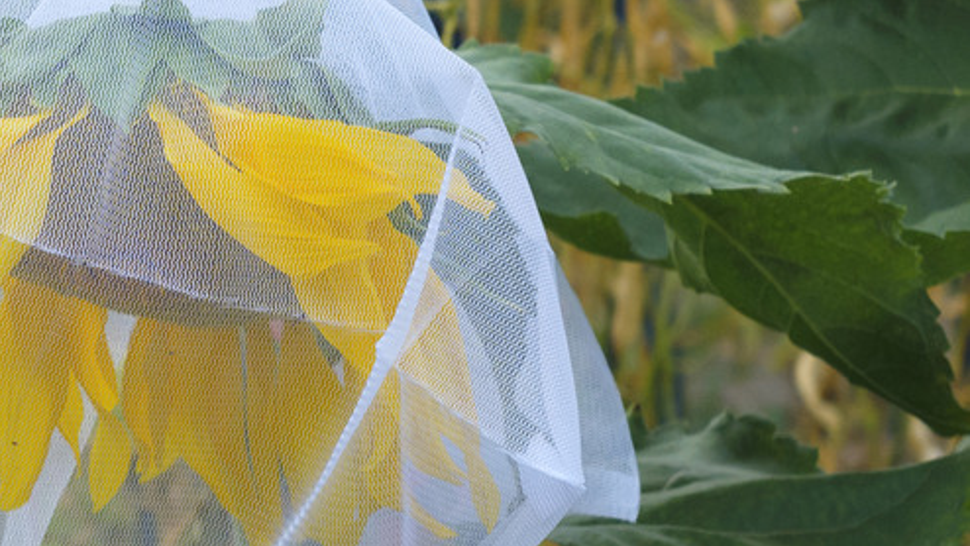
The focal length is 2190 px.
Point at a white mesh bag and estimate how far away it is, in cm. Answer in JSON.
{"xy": [124, 297], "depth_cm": 59.6}
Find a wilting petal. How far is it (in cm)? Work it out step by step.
Pixel: (334, 162)
Edge pixels: (215, 132), (489, 201)
Size in pixels = √((489 - 215)² + (201 - 132)²) = 283 px
True size ≈ 7.7 cm
Distance = focal length · true size / size in pixels = 2190 · 7.7 / 283 = 59.6 cm
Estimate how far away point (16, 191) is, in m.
0.587
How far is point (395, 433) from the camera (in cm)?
57.6
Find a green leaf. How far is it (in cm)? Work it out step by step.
Pixel: (609, 136)
Edge pixels: (460, 54), (778, 191)
Size in pixels = √((778 - 460)² + (191 - 54)²) = 346 px
True size ≈ 11.5 cm
Distance = focal length · true size / size in pixels = 2190 · 11.5 / 346 = 72.8 cm
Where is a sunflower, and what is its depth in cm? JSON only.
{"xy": [63, 301], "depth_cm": 59.8}
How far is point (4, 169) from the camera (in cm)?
59.0
